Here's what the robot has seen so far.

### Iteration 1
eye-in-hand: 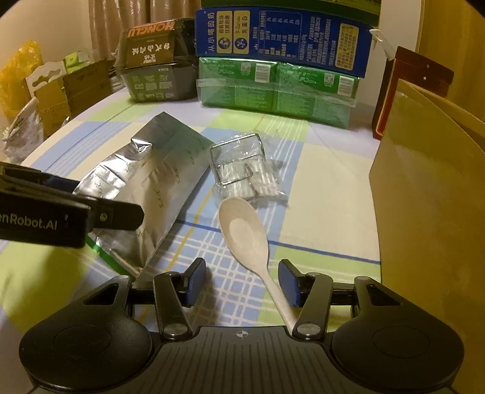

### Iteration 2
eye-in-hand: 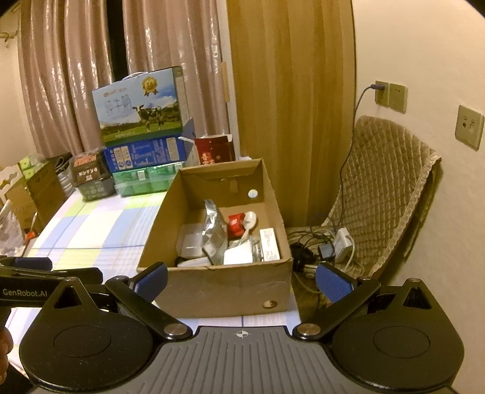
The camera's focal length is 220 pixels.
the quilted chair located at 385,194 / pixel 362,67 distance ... 51.0 cm
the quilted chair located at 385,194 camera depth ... 61.9 cm
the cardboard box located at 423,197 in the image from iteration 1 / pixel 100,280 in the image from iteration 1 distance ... 24.1 cm
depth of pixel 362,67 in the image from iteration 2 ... 66.5 cm
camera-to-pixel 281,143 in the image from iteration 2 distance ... 87.0 cm
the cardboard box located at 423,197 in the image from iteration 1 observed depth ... 10.9 cm
